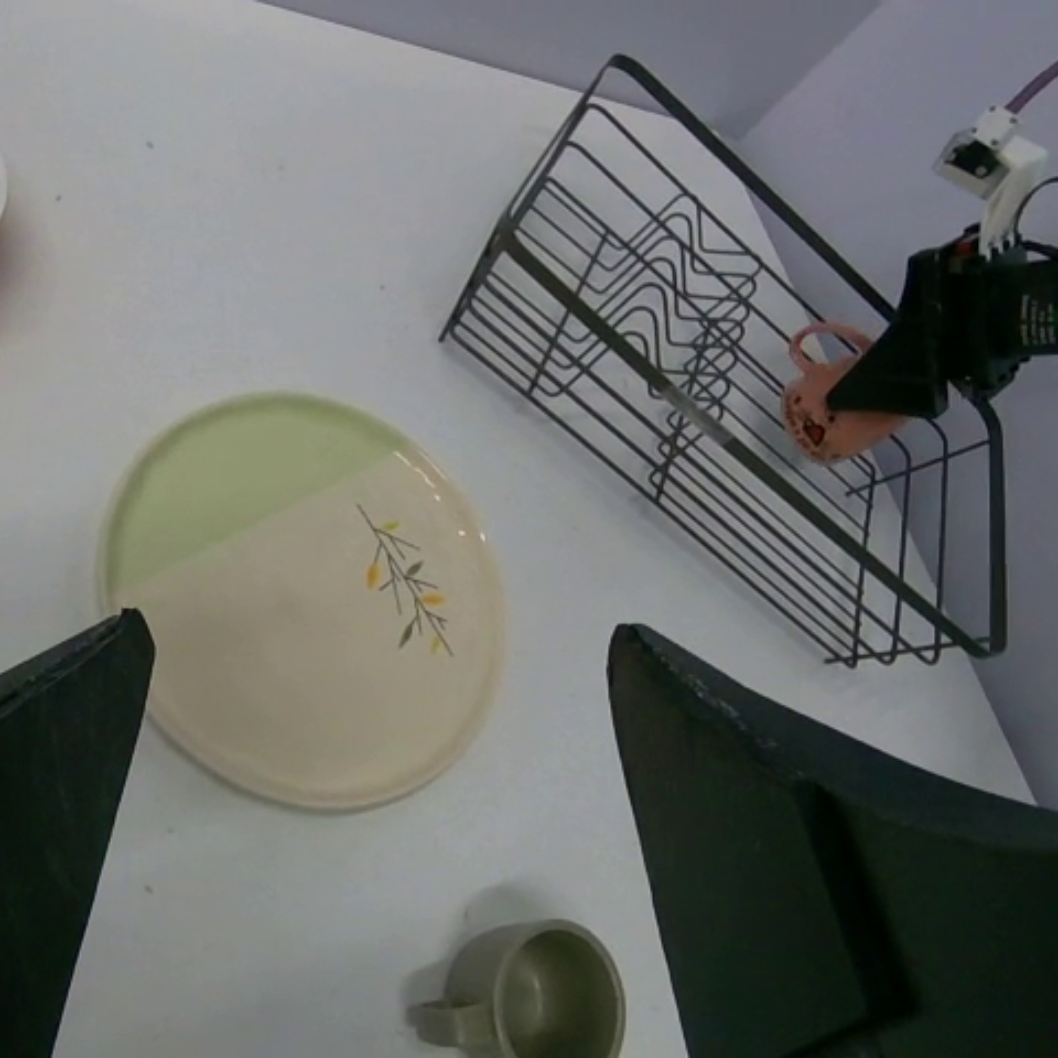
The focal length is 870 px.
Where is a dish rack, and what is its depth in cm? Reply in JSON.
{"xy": [622, 303], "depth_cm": 64.7}
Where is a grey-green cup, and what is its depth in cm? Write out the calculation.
Location: (534, 990)
Edges: (446, 988), (622, 988)
Apparent size = 622 - 446 = 176 px
True size ≈ 7.6 cm
Distance from the camera = focal length × true size / apparent size = 870 × 7.6 / 176 = 37.6 cm
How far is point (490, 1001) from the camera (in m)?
0.34
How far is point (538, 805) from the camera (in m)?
0.45
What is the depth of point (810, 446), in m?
0.63
